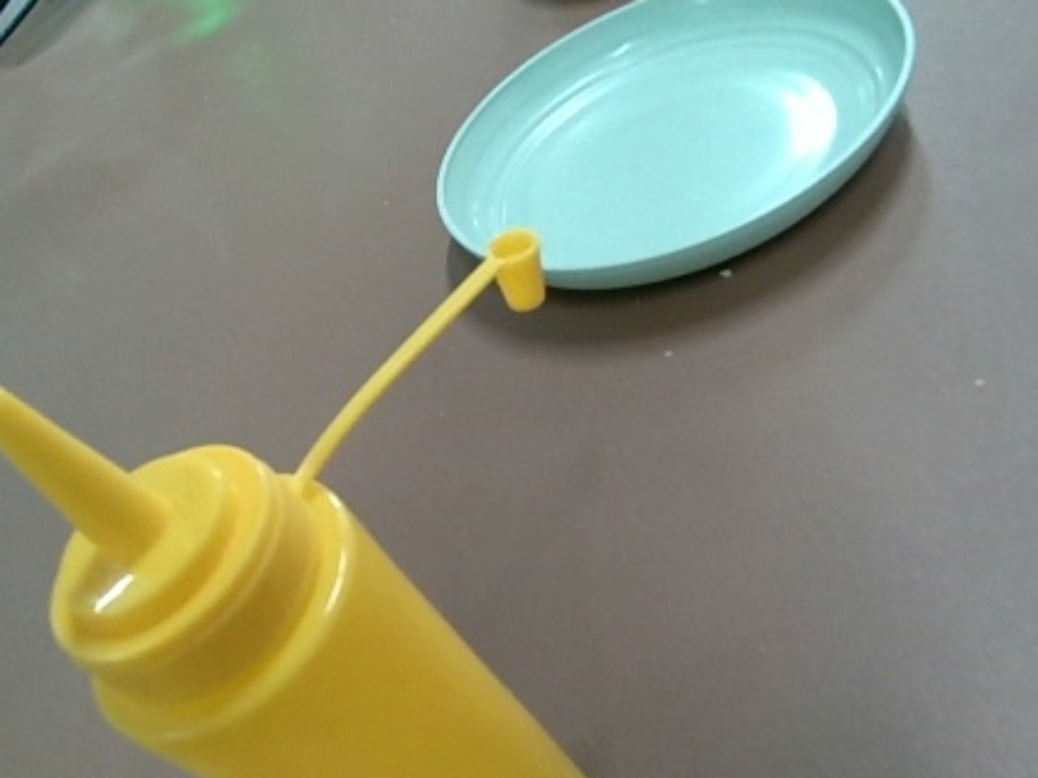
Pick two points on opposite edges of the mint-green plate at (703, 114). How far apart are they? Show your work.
True size ≈ 19.1 cm
Opposite edges: (460, 240), (907, 16)
Size in the image = √((907 - 460)² + (240 - 16)²) = 500 px
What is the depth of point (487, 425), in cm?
35.0
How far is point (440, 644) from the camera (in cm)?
16.2
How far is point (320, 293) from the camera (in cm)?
45.2
